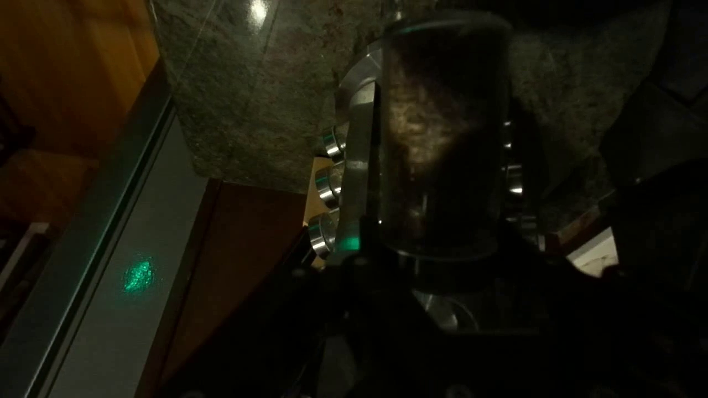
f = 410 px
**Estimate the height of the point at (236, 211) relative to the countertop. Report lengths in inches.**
2 inches

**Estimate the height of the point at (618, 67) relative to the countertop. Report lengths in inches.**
0 inches

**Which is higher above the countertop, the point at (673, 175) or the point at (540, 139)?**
The point at (673, 175)

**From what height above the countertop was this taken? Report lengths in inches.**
15 inches

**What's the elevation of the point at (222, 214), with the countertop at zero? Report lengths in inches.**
2 inches

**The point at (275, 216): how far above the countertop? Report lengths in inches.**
2 inches

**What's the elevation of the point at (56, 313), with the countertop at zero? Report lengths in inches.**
9 inches

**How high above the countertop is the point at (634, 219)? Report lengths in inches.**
4 inches

